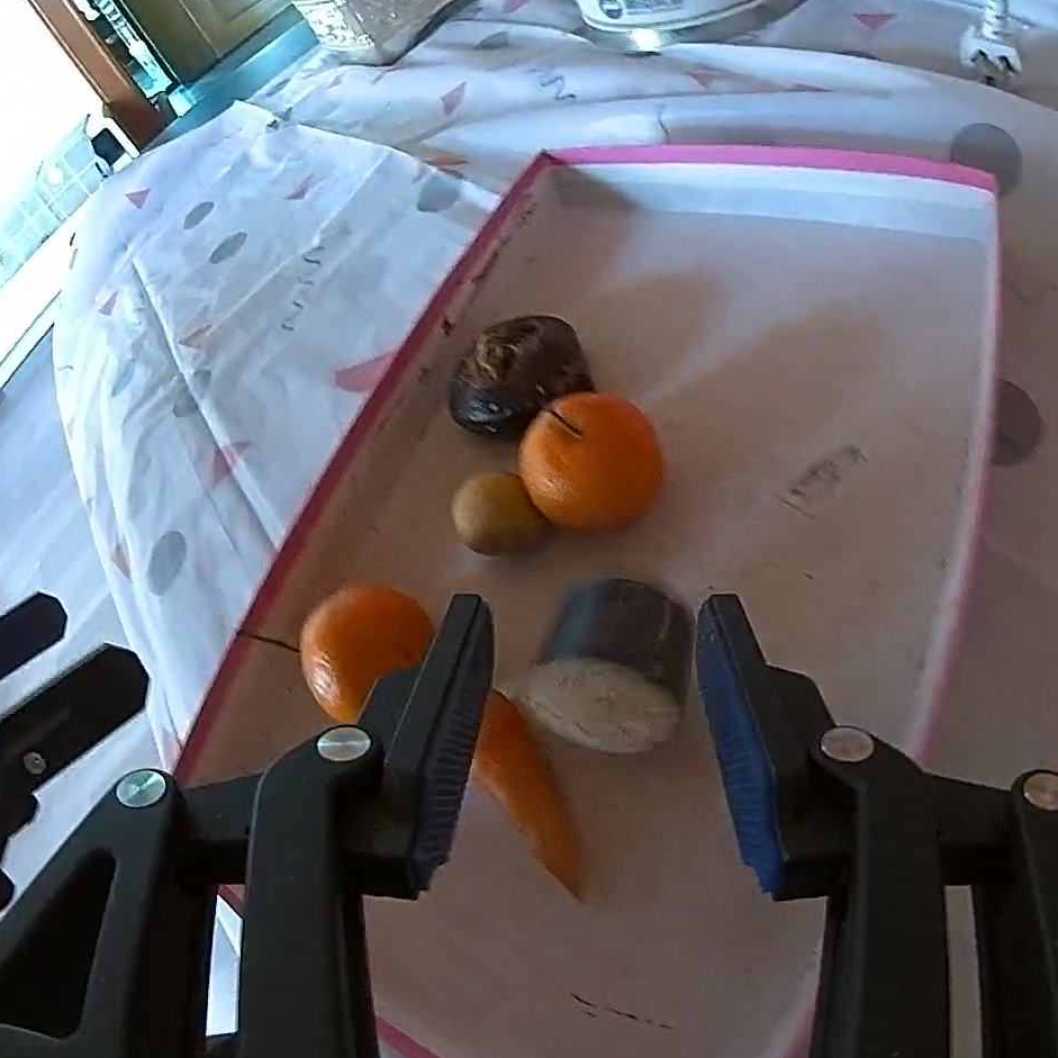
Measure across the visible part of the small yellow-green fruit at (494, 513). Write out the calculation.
Actual span ~ 2.5 cm
Edges: (475, 474), (515, 553)
Apparent span = sqrt((515 - 475)**2 + (553 - 474)**2) = 89 px
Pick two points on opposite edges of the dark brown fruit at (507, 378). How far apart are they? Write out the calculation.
Actual span ~ 5.0 cm
Edges: (449, 415), (577, 334)
Apparent span = sqrt((577 - 449)**2 + (415 - 334)**2) = 151 px
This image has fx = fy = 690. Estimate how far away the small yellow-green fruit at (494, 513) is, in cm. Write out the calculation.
Distance from the camera = focal length * actual span / apparent span = 690 * 2.5 / 89 = 19.4 cm
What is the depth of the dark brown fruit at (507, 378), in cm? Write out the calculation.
Distance from the camera = focal length * actual span / apparent span = 690 * 5.0 / 151 = 22.8 cm
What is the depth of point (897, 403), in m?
0.19
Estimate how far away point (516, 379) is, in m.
0.21
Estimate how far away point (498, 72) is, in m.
0.39
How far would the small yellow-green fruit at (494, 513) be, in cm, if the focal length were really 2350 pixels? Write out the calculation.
Distance from the camera = focal length * actual span / apparent span = 2350 * 2.5 / 89 = 66.0 cm
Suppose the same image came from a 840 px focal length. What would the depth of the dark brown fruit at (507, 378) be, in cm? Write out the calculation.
Distance from the camera = focal length * actual span / apparent span = 840 * 5.0 / 151 = 27.8 cm
